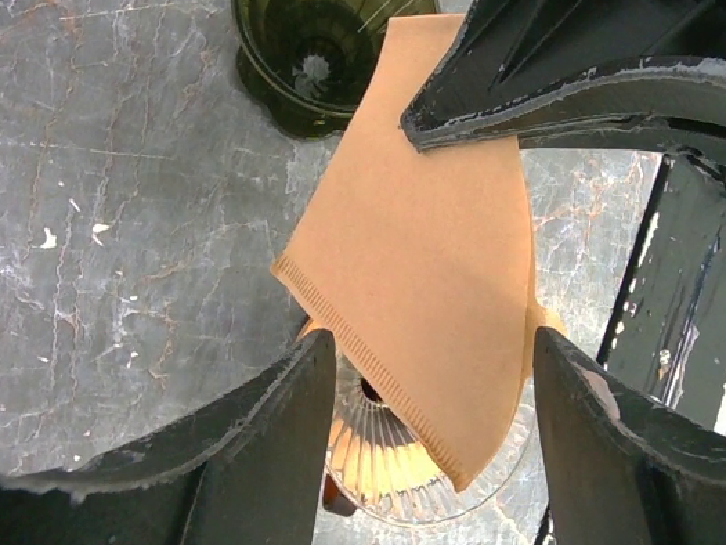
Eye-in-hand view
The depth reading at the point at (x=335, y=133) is 0.377 metres.
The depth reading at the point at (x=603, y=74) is 0.116 metres.
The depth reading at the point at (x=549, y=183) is 0.416 metres.
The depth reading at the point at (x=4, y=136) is 0.340 metres.
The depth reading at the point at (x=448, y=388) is 0.166 metres.
